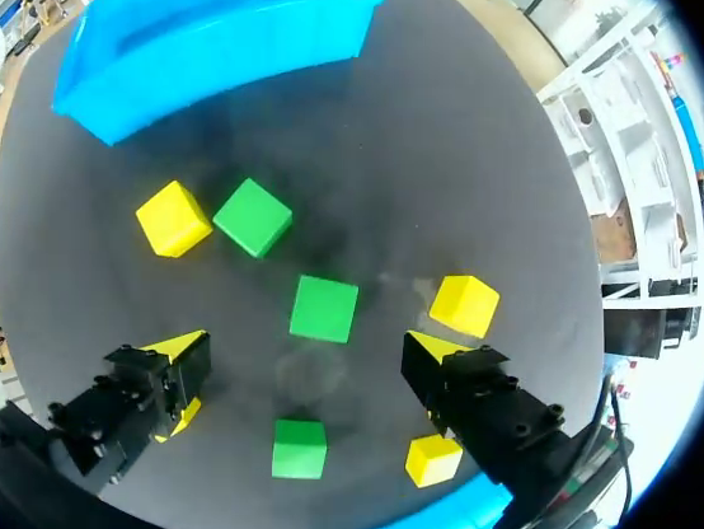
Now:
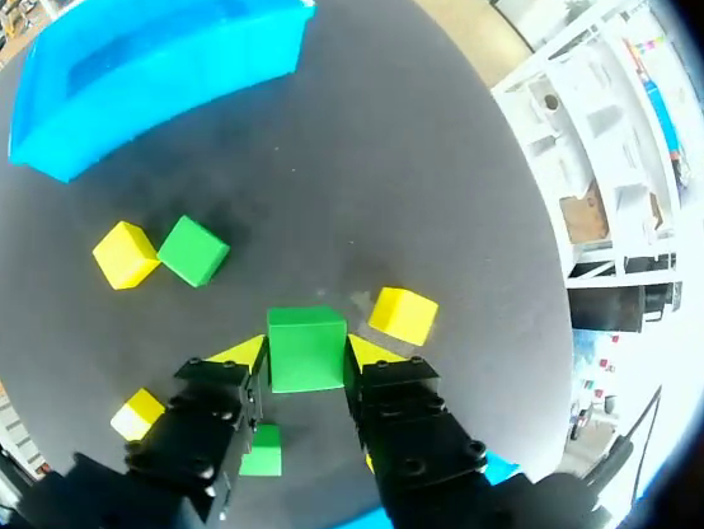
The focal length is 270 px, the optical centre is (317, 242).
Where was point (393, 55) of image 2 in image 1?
[448, 53]
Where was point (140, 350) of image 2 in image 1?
[174, 328]
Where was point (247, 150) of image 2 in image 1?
[312, 126]
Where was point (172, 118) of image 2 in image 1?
[231, 90]
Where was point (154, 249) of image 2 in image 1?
[207, 215]
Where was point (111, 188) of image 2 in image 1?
[159, 154]
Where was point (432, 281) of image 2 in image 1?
[489, 274]
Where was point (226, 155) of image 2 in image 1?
[290, 129]
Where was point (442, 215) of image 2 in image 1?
[499, 209]
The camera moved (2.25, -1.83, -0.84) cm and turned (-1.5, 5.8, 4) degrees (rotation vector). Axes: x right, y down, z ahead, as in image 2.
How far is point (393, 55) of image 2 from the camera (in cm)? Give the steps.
Match in image 1: (448, 53)
Lens distortion: too large to triangulate
Depth by eye ≈ 20.7 cm
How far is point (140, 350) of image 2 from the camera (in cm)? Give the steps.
Match in image 1: (174, 328)
Lens distortion: too large to triangulate
Depth by eye ≈ 14.8 cm
